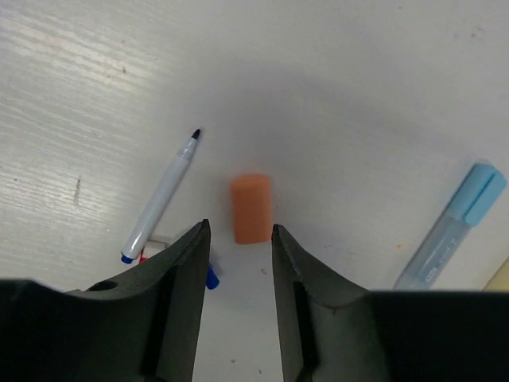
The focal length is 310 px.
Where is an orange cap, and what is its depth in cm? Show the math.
Location: (250, 190)
Edge pixels: (249, 174), (253, 242)
Apparent size = sqrt((253 - 249)**2 + (242 - 174)**2) = 68 px
Physical size ~ 4.2 cm
Distance = focal length * physical size / apparent size = 310 * 4.2 / 68 = 19.1 cm
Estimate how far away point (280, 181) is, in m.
0.198
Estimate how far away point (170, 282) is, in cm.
8.1
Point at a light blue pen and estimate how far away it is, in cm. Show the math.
Location: (485, 182)
Edge pixels: (437, 223), (462, 239)
Apparent size = sqrt((462 - 437)**2 + (239 - 223)**2) = 30 px
Physical size ~ 2.2 cm
Distance = focal length * physical size / apparent size = 310 * 2.2 / 30 = 22.7 cm
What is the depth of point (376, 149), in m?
0.208
